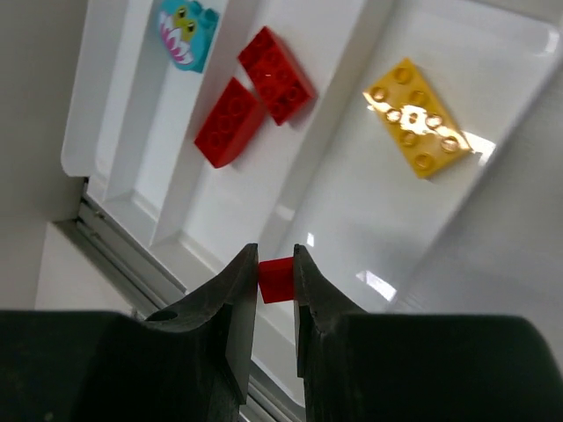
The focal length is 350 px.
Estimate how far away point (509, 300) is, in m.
0.20
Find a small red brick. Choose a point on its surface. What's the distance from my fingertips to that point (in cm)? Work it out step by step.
Where the fingertips would meet: pixel (275, 253), depth ~ 14.9 cm
Small red brick: pixel (278, 281), depth ~ 14.0 cm
Ahead = object depth - fingertip depth = 14.0 - 14.9 = -0.9 cm
Right of the fingertips ~ 0.1 cm
Down from the fingertips ~ 1.0 cm
Distance = sqrt(ahead**2 + right**2 + down**2) = sqrt((-0.9)**2 + 0.1**2 + 1.0**2) = 1.3 cm
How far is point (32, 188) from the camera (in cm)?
42.2
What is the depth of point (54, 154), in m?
0.42
